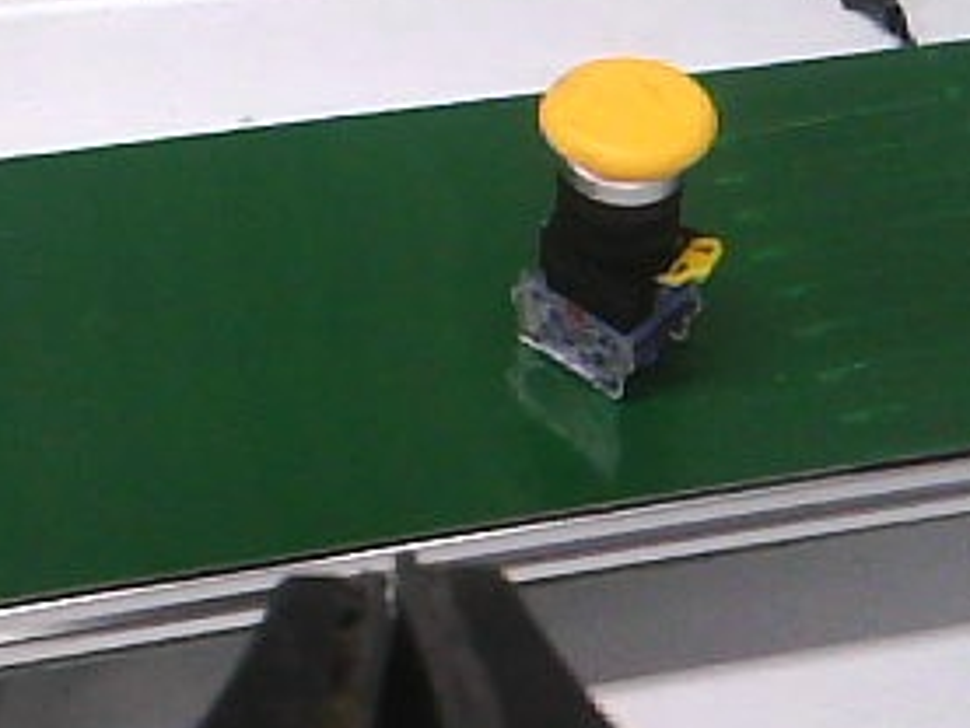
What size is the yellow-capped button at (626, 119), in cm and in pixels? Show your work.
Physical size ≈ 3.7 cm
Opposite edges: (541, 119), (716, 119)
Size in pixels = 716 - 541 = 175 px
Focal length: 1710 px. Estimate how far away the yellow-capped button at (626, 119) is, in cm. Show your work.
Distance = focal length × physical size / size in pixels = 1710 × 3.7 / 175 = 36.2 cm
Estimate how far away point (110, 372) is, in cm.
41.5
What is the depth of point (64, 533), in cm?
38.1
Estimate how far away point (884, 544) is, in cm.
46.4
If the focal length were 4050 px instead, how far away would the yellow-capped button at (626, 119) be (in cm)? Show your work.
Distance = focal length × physical size / size in pixels = 4050 × 3.7 / 175 = 85.6 cm
